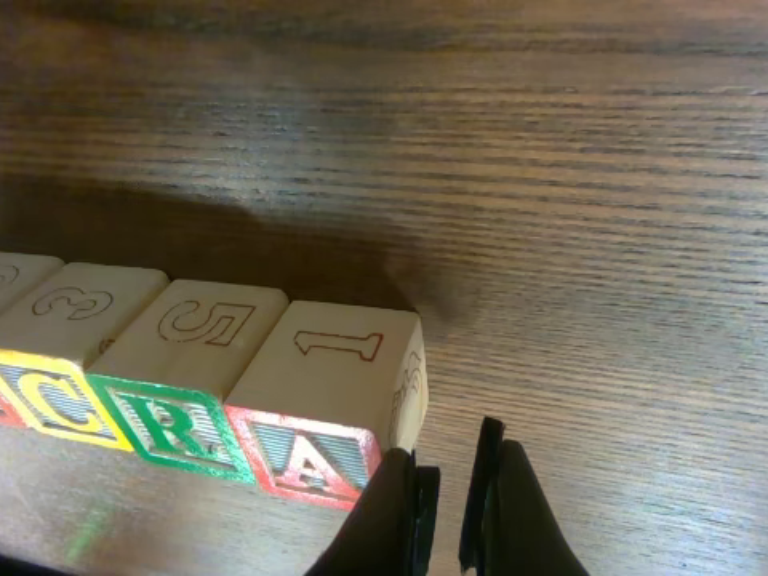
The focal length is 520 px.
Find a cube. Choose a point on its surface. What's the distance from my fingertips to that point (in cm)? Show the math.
Where the fingertips would meet: at (416, 477), depth ≈ 9.5 cm
Cube: at (324, 405), depth ≈ 8.9 cm
Ahead = object depth - fingertip depth = 8.9 - 9.5 = -0.6 cm
Right of the fingertips ≈ -1.6 cm
Down from the fingertips ≈ -1.5 cm
Straight-line distance = √(ahead² + right² + down²) = √((-0.6)² + (-1.6)² + (-1.5)²) = 2.3 cm
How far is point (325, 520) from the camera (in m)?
0.183
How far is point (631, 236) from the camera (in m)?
0.087
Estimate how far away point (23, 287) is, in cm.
11.7
